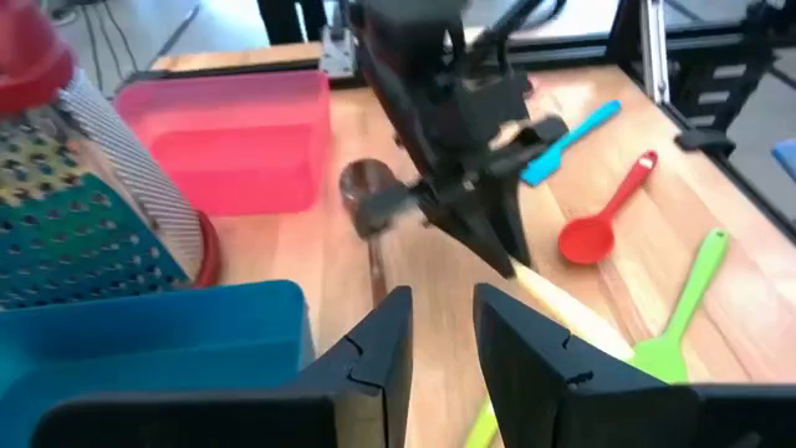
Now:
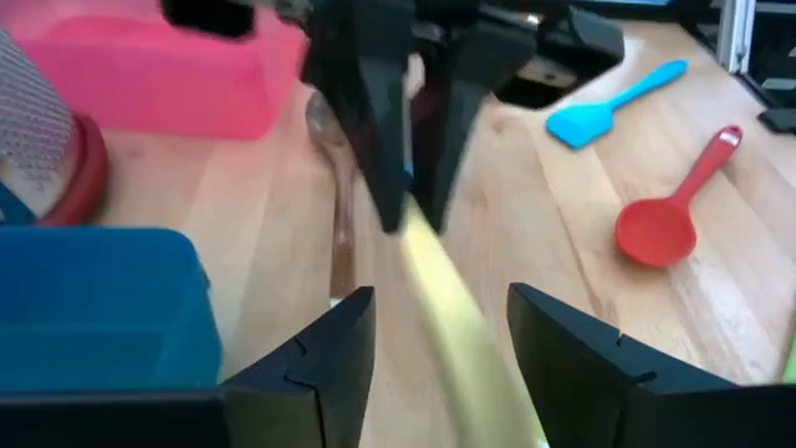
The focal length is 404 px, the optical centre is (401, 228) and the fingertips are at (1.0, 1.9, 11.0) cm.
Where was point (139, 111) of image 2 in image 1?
[230, 202]
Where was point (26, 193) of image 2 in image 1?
[185, 265]
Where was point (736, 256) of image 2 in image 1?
[647, 250]
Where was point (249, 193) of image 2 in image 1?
[310, 247]
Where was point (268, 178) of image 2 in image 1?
[320, 235]
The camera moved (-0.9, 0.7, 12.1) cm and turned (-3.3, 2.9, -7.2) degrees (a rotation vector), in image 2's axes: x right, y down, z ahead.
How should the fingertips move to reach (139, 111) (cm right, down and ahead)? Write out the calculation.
Same point in image 1: (230, 202)
Lens distortion: small
Without the rotation = (230, 202) rotated by (3.3, -2.9, 7.2) degrees = (210, 154)
Shift in x = 210 - 139 = 71 px
Pixels from centre = 210 - 401 = -191 px
Depth = (focal length * move right - pixels from centre * move ahead) / shift = (404 * (-0.9) - (-191) * 12.1) / 71 = (-363.6 - (-2311.1)) / 71 = 1947.5 / 71 = 27.4 cm
Right of the camera ≈ -17.9 cm
Down from the camera ≈ -8.1 cm
Offset = (right, down, depth) - fingertips = (-17.9, -8.1, 27.4) - (1.0, 1.9, 11.0) = (-18.9, -10.0, 16.4) cm
Between the fingers? no
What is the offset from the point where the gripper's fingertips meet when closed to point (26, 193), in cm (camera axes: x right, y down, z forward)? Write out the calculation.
Same point in image 1: (185, 265)
Lens distortion: small
Without the rotation = (185, 265) rotated by (3.3, -2.9, 7.2) degrees = (157, 213)
Shift in x = 157 - 26 = 131 px
Pixels from centre = 157 - 401 = -244 px
Depth = (focal length * move right - pixels from centre * move ahead) / shift = (404 * (-0.9) - (-244) * 12.1) / 131 = (-363.6 - (-2952.4)) / 131 = 2588.8 / 131 = 19.8 cm
Right of the camera ≈ -18.6 cm
Down from the camera ≈ -1.7 cm
Offset = (right, down, depth) - fingertips = (-18.6, -1.7, 19.8) - (1.0, 1.9, 11.0) = (-19.6, -3.6, 8.8) cm
Between the fingers? no
